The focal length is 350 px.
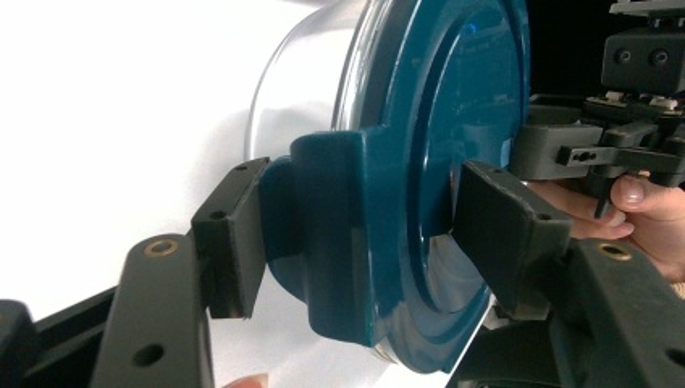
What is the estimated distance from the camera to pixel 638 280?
6.0 centimetres

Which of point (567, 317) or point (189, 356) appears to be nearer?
point (189, 356)

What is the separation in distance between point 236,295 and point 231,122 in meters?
0.101

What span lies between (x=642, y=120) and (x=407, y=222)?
0.588 ft

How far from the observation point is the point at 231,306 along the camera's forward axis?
80 mm

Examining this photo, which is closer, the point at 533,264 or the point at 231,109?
the point at 533,264

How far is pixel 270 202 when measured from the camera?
96 millimetres

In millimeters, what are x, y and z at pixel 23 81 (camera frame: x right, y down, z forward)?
(-98, -34, 107)

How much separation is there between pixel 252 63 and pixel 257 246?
0.118 m

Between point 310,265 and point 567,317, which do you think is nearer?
point 567,317

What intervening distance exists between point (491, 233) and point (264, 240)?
0.061 metres

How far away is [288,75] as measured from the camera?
0.593ft

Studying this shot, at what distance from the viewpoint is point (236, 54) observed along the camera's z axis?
17.0cm

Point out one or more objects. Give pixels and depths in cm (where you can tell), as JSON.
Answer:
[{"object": "teal lid", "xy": [437, 122], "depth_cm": 9.8}, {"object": "clear bowl", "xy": [299, 89]}]

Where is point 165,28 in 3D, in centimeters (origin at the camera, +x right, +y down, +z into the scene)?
(-7.3, -6.9, 14.5)

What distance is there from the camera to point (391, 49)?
8.6 centimetres

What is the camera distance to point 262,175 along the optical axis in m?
0.097

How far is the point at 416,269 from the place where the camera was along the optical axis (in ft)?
0.335
